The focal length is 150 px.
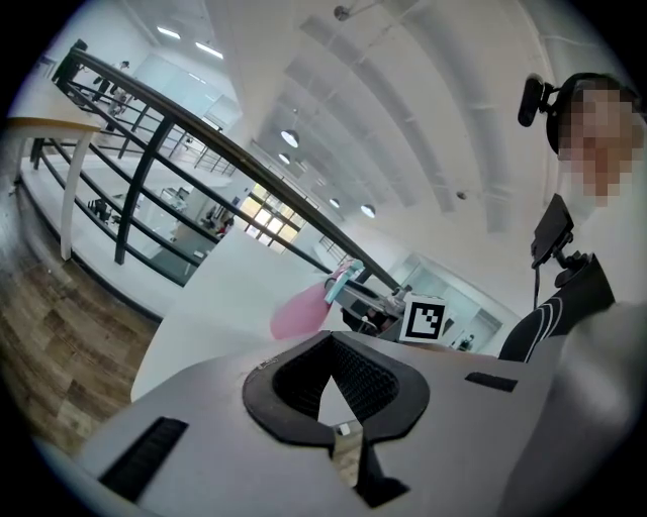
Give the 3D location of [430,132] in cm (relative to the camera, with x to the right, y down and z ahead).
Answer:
(208.3, -251.9, 219.5)

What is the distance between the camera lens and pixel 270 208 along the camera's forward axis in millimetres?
7173

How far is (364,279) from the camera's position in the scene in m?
1.10

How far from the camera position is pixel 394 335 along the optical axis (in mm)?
198

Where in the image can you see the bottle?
(304, 308)

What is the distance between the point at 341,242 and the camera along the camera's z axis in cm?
87.8

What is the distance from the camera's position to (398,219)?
539.3cm

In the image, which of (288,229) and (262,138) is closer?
(262,138)

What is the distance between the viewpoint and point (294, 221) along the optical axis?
773.4 centimetres

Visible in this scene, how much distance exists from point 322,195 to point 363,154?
3121 millimetres

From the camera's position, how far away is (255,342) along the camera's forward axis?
0.784 ft

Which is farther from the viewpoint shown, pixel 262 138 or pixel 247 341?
pixel 262 138

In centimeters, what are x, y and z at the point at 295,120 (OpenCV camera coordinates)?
(-107.6, -483.8, 425.1)

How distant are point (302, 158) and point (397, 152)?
4.19 m

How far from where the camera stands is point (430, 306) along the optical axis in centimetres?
18.8

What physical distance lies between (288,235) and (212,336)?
7.95 m

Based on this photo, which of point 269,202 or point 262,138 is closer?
point 262,138

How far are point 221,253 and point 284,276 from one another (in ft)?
0.84
